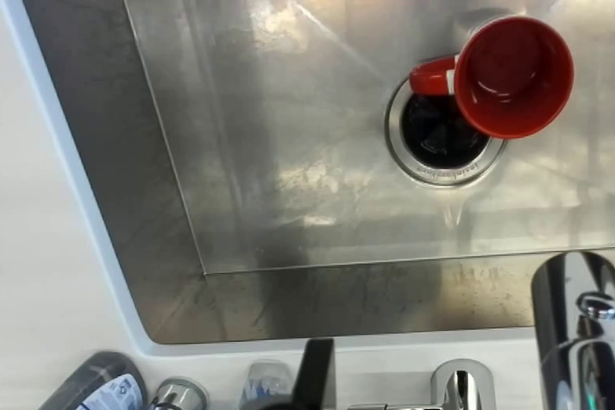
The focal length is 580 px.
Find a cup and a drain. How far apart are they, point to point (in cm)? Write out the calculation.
Cup: pixel (507, 77), depth ≈ 51.2 cm
Drain: pixel (444, 151), depth ≈ 57.5 cm
Difference in the image plane ≈ 7.1 cm
Depth difference = 57.5 − 51.2 = 6.3 cm
Distance = √(difference in the image plane² + depth difference²) = √(7.1² + 6.3²) = 9.5 cm
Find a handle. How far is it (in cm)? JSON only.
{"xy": [430, 79], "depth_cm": 44.9}
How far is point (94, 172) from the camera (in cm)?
45.5
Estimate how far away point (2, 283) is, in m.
0.482
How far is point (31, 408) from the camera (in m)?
0.544
